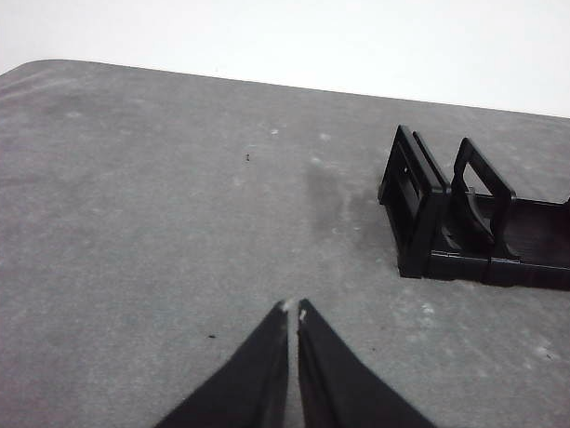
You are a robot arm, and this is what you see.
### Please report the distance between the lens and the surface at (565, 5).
Approx. 64.4 cm.

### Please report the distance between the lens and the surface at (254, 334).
Approx. 10.0 cm.

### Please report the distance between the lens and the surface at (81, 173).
Approx. 40.1 cm.

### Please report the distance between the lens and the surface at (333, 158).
Approx. 49.4 cm.

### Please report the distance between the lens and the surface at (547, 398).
Approx. 24.8 cm.

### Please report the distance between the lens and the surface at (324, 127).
Approx. 57.6 cm.

